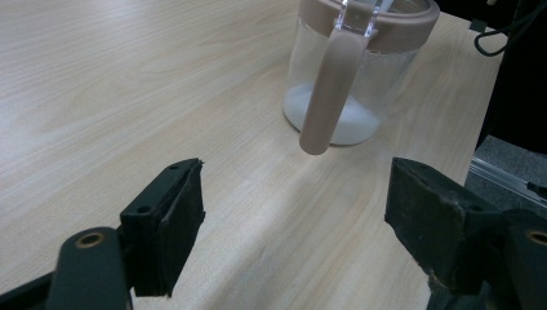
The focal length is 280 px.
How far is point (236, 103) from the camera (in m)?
0.228
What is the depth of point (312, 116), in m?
0.152
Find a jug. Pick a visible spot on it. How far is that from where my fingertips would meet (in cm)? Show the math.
Where the fingertips would meet: at (297, 173), depth ~ 11.4 cm
Jug: at (361, 36), depth ~ 12.8 cm
Ahead = object depth - fingertip depth = 12.8 - 11.4 = 1.4 cm
Right of the fingertips ~ 3.1 cm
Down from the fingertips ~ -6.2 cm
Distance = sqrt(ahead**2 + right**2 + down**2) = sqrt(1.4**2 + 3.1**2 + (-6.2)**2) = 7.1 cm
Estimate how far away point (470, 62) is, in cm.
33.8
